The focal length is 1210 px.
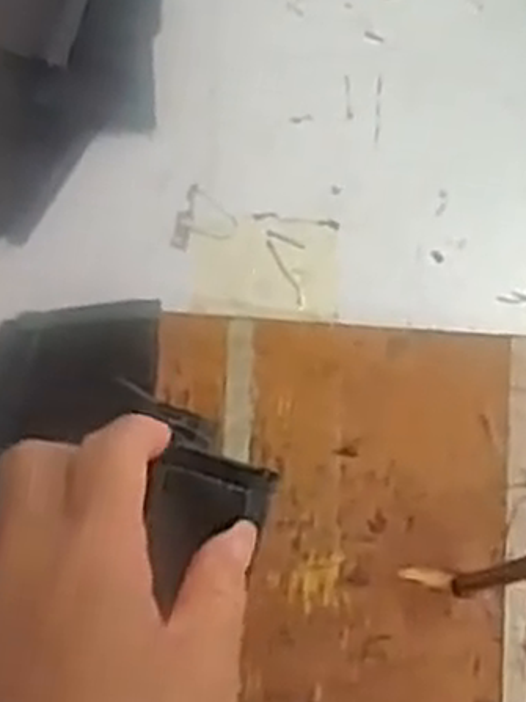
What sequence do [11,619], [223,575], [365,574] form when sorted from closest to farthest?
[11,619] < [223,575] < [365,574]

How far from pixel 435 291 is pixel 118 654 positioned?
0.191 metres

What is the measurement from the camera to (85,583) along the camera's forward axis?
0.331 m

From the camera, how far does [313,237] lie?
45.6 centimetres

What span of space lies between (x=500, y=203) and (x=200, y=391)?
13.5cm

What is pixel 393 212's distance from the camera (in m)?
0.458

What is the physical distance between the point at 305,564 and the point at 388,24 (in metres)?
0.211

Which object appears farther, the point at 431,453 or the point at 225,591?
the point at 431,453

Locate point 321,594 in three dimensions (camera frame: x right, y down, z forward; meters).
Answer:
(0.020, 0.083, 0.419)

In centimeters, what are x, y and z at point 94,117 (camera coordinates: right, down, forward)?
(-6.4, -8.9, 45.7)

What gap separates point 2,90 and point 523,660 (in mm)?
277

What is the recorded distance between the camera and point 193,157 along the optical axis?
461mm

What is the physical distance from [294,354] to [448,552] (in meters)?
0.087

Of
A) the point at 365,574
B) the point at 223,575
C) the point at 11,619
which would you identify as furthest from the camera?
the point at 365,574

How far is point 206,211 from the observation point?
45.8cm

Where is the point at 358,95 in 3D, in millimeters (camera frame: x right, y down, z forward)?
(37, -100, 467)

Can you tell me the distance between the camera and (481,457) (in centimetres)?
42.6

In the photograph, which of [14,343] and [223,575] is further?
[14,343]

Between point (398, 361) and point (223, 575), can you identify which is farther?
point (398, 361)

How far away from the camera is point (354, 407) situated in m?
0.431

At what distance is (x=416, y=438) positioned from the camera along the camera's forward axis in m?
0.428

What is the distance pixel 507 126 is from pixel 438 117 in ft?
0.088

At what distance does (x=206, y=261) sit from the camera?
17.84 inches
